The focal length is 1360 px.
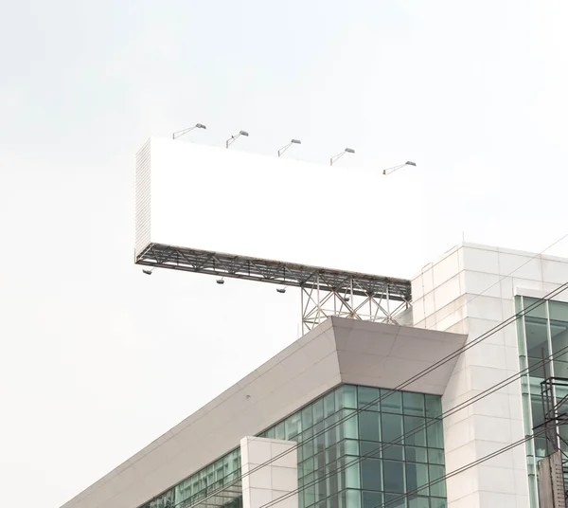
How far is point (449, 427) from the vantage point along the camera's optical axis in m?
60.7

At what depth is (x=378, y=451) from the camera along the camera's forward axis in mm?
60438

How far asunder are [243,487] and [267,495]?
131 cm

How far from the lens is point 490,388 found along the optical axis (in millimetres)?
59281

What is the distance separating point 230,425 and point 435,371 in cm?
1329

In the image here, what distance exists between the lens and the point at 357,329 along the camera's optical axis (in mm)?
60188

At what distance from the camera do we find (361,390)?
2411 inches

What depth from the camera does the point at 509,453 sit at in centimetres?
5878

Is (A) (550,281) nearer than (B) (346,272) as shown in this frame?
Yes

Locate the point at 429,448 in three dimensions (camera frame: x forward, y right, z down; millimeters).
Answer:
(61094, 6536, 8750)

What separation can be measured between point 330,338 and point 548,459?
23.6 metres

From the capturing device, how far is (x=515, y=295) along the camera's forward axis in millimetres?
61031

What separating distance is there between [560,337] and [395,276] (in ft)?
65.7

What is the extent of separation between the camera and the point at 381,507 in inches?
2354

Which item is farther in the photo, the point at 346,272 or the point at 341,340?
the point at 346,272

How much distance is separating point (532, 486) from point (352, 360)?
954 centimetres

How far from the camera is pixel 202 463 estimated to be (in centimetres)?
7319

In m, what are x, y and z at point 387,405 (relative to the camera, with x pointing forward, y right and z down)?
(61.41, 4.69, 6.83)

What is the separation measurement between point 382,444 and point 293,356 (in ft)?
19.2

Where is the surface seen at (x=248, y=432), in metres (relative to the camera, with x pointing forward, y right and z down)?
(68.38, -1.79, 8.98)

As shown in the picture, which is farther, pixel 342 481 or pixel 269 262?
pixel 269 262
